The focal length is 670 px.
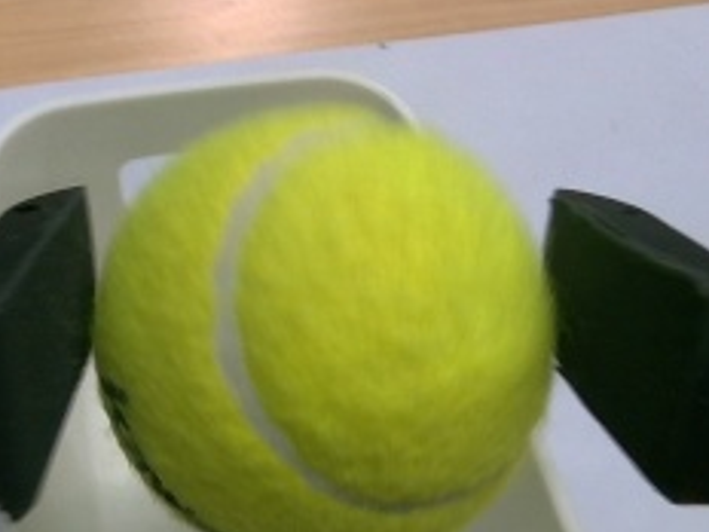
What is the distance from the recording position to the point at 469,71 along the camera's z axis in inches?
12.34

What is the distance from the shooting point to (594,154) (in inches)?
11.82

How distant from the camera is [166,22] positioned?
327mm

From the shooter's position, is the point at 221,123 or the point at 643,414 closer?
the point at 643,414

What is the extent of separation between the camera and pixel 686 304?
8.2 centimetres

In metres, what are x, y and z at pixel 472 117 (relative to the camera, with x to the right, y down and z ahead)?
(0.050, -0.064, 0.299)

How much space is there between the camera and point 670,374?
0.085m

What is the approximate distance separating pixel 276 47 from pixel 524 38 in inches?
4.69

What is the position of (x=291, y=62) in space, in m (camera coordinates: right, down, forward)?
(-0.029, -0.090, 0.298)

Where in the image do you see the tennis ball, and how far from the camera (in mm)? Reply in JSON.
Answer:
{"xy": [322, 337], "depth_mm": 78}

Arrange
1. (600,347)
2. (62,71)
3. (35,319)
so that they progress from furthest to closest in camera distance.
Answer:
1. (62,71)
2. (600,347)
3. (35,319)

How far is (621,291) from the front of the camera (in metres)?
0.094

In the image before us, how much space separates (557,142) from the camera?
301 mm

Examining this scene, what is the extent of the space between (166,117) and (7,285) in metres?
0.097

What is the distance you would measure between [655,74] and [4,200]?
11.89 inches

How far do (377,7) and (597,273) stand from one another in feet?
0.970

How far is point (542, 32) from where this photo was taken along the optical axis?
33.6cm

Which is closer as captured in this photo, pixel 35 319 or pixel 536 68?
pixel 35 319
